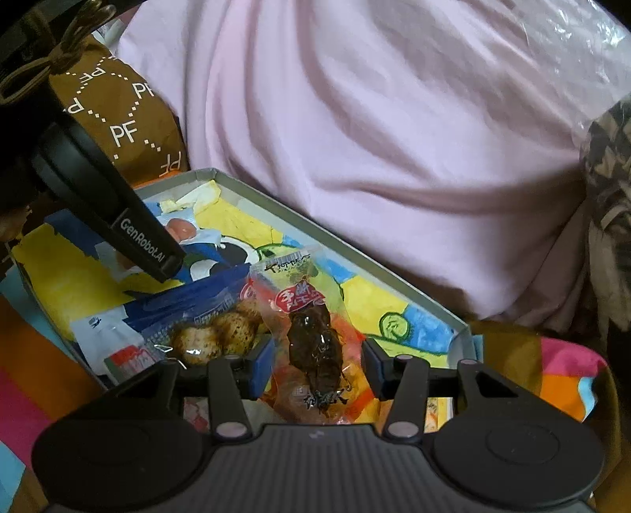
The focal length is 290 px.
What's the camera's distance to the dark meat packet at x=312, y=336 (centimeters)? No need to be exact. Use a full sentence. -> In camera coordinates, the dark meat packet at x=312, y=336 has a depth of 14 centimetres.
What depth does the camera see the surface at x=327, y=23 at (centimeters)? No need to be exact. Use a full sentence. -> The distance between the lens and the surface at x=327, y=23 is 28 centimetres.
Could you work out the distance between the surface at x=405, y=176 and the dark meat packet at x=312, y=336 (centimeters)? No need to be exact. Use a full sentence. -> Taking depth into account, the surface at x=405, y=176 and the dark meat packet at x=312, y=336 are 25 centimetres apart.
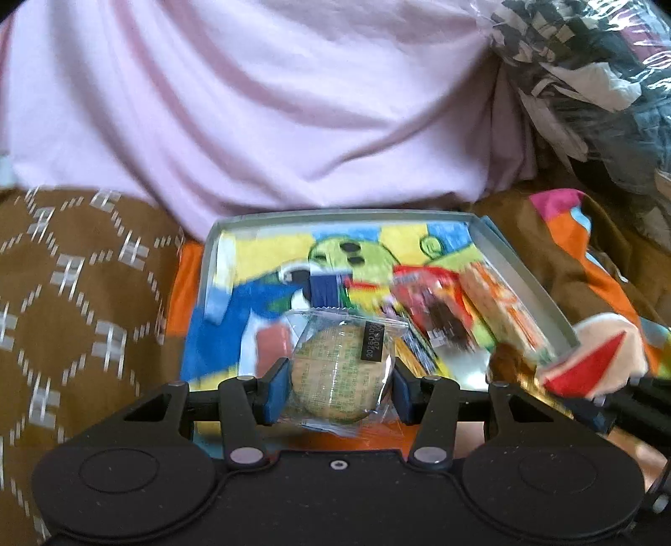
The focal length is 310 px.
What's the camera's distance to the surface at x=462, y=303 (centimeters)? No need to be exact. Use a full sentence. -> In camera coordinates, the surface at x=462, y=303 has a depth of 32 centimetres.
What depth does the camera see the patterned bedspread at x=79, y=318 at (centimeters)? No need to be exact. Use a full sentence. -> The distance between the lens and the patterned bedspread at x=79, y=318 is 17 centimetres.
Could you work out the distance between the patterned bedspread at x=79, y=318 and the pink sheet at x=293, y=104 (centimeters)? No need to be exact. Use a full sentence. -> Taking depth into account, the patterned bedspread at x=79, y=318 and the pink sheet at x=293, y=104 are 33 centimetres apart.
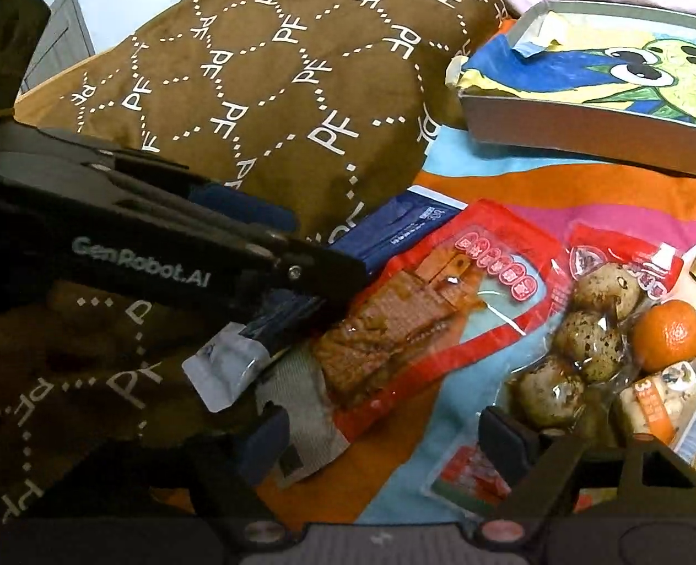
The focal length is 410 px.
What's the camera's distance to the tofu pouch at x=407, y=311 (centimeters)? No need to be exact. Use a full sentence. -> In camera coordinates, the tofu pouch at x=407, y=311 has a depth of 18 centimetres.
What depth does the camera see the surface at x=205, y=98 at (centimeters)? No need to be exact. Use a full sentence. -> The distance between the lens and the surface at x=205, y=98 is 30 centimetres.
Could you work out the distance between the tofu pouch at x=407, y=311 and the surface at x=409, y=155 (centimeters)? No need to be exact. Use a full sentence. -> Taking depth into account, the tofu pouch at x=407, y=311 and the surface at x=409, y=155 are 13 centimetres apart.
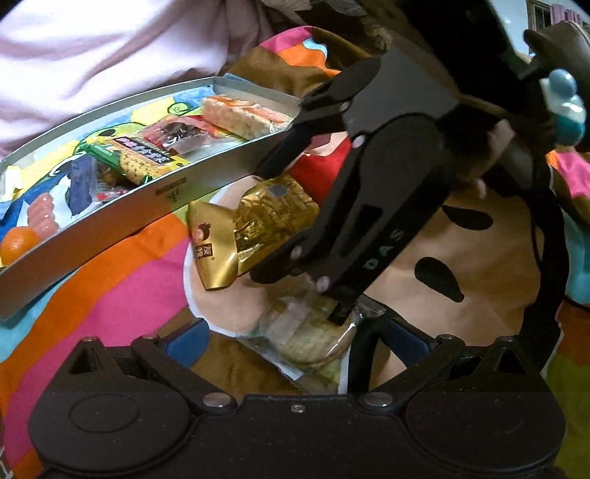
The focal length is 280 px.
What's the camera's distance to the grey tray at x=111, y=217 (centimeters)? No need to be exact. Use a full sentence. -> In camera coordinates, the grey tray at x=111, y=217 has a depth of 14 centimetres.
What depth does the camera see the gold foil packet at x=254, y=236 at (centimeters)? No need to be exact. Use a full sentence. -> The distance between the lens and the gold foil packet at x=254, y=236 is 18 centimetres.
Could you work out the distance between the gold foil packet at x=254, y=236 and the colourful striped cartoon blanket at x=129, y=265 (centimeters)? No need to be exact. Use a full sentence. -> Taking depth into account, the gold foil packet at x=254, y=236 and the colourful striped cartoon blanket at x=129, y=265 are 9 centimetres apart.
